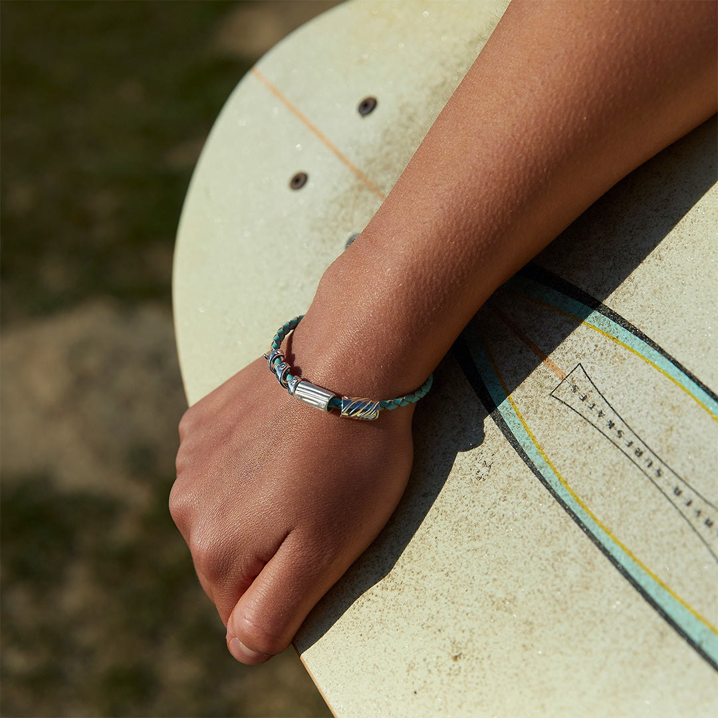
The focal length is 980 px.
depth of the surface at [546, 6] -> Somewhere near 37.2 cm.
Find the depth of the surface at [270, 249]. -> Its depth is about 51.0 cm.
what depth is the braided leather bracelet at -> It's 38.8 cm away.
Looking at this photo, what's the depth of the surface at [572, 41]? -> Maybe 36.6 cm.
Tell me the distance between the surface at [270, 249] and the braided leather bracelet at [326, 395]. -> Looks like 14.4 cm.
How far away from the viewer does the surface at [286, 101] sit? -> The camera is 54.2 cm from the surface at [286, 101].
